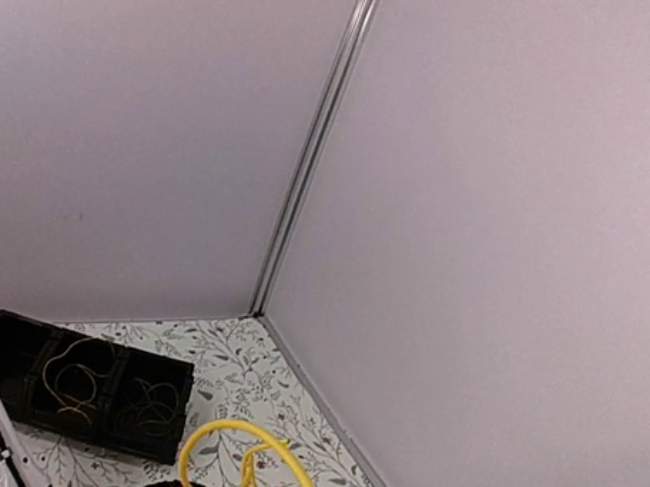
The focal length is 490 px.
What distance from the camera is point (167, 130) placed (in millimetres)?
837

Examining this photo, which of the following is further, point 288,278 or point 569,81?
point 288,278

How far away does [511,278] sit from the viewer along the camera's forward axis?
62.3 cm

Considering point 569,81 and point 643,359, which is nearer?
point 643,359

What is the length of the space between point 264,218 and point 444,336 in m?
0.500

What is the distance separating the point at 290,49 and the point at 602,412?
78.9 cm

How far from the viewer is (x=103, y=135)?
0.778 m

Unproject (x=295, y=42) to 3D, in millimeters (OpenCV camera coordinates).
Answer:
(-55, -382, 868)

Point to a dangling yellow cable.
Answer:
(297,474)

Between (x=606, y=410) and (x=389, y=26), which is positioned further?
(x=389, y=26)

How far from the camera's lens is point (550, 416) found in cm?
55.1

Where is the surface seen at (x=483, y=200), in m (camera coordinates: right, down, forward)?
(0.226, -0.064, 0.667)

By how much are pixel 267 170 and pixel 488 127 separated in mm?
481

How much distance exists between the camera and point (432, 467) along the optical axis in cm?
70.1

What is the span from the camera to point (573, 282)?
0.547 meters

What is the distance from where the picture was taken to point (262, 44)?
84.0cm

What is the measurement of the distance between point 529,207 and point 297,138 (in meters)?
0.529

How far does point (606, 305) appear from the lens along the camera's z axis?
508 millimetres
